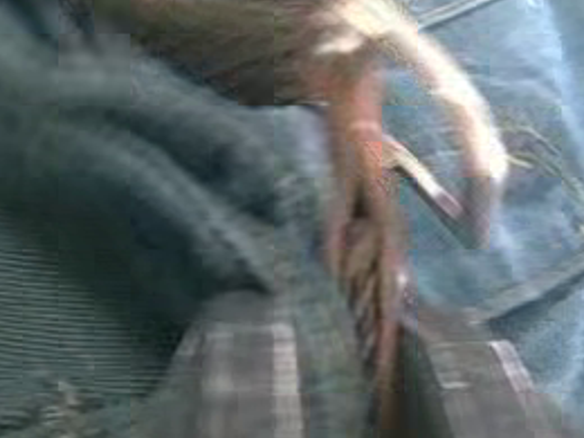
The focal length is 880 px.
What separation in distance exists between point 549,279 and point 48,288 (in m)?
0.13

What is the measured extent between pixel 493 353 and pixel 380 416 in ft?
0.04

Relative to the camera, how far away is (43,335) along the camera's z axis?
10.8 centimetres

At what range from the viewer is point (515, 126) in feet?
0.75

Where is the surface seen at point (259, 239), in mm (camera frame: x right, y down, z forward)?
(-3, 2, 91)

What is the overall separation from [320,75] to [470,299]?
9.8 centimetres

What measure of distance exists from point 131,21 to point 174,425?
0.05 m

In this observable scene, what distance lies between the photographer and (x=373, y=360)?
8.2cm

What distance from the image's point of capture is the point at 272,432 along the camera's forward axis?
6.7cm

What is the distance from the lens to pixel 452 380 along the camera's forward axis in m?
0.07

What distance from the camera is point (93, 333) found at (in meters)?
0.11

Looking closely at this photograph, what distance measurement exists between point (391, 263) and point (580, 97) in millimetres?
189

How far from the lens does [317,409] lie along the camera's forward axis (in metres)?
0.08

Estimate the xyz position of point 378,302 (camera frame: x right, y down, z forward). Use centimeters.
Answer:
(0.8, 0.8, 8.5)

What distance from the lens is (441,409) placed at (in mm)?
71

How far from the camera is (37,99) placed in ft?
0.33

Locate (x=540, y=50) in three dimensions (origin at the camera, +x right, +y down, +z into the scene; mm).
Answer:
(71, -48, 253)
